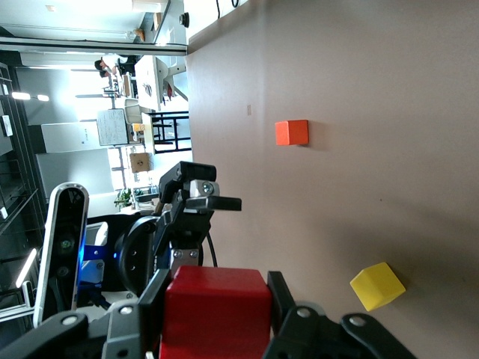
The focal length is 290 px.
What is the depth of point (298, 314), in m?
0.112
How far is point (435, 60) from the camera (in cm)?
34.4
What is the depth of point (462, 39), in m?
0.317
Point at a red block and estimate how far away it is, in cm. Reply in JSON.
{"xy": [217, 307], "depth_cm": 13.0}
